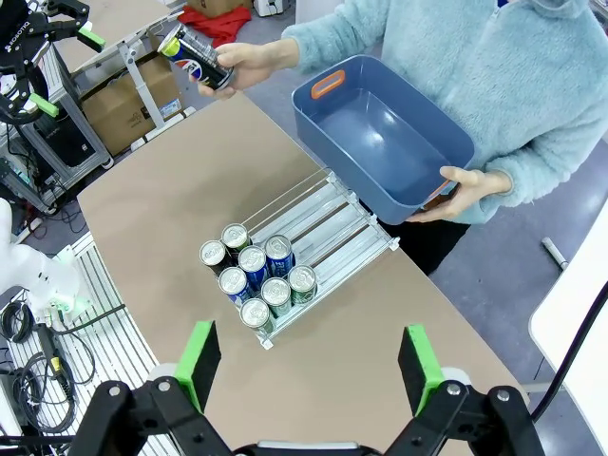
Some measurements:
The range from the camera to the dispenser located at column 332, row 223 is 31.4 in.
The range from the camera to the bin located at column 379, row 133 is 24.1 in.
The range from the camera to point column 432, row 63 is 20.7 in.
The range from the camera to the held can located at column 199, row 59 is 16.8 in.
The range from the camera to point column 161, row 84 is 70.2 in.
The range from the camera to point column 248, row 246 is 24.9 in.
